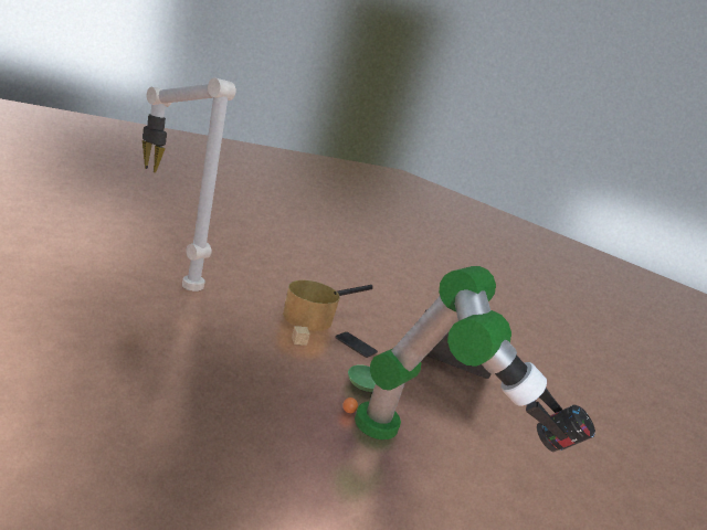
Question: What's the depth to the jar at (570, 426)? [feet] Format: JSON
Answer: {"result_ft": 3.1}

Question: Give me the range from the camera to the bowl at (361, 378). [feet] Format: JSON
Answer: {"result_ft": 4.9}

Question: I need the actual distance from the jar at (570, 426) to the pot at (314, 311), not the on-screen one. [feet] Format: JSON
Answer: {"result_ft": 3.1}

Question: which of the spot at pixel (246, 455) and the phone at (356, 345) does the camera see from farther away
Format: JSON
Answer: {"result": "phone at (356, 345)"}

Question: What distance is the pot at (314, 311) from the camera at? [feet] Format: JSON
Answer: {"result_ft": 5.5}

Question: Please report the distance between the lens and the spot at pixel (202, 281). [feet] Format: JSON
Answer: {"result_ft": 5.8}

